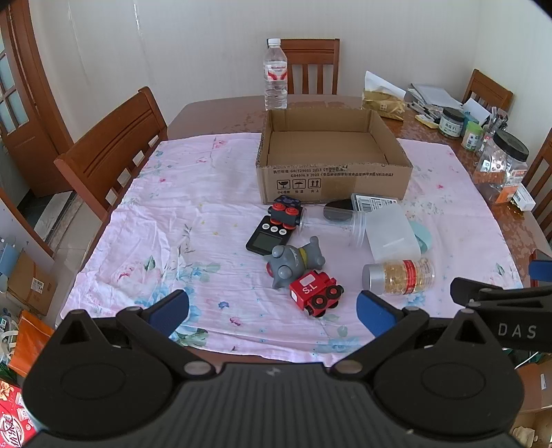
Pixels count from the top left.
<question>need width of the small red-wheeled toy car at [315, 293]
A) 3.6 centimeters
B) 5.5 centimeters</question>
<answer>B</answer>
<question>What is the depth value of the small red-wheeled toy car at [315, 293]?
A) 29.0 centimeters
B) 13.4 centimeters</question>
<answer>A</answer>
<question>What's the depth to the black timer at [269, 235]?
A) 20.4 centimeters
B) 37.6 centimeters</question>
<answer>B</answer>
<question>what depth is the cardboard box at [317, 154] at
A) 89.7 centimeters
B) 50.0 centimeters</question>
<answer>B</answer>
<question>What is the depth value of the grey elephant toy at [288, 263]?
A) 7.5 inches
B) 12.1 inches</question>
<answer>B</answer>
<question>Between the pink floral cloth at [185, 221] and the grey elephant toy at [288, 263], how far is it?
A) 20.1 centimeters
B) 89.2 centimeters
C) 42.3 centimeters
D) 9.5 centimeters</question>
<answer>A</answer>
